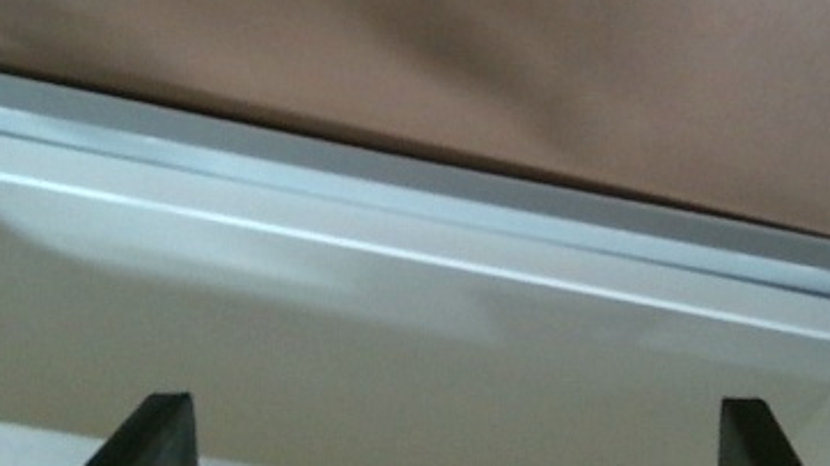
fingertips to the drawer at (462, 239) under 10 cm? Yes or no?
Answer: yes
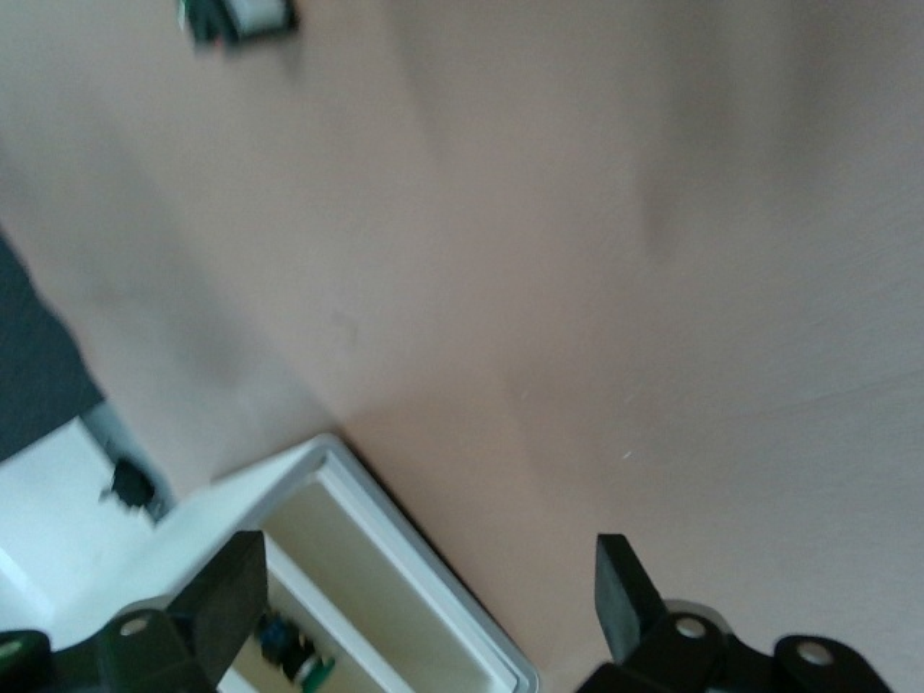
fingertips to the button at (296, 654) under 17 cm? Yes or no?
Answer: no
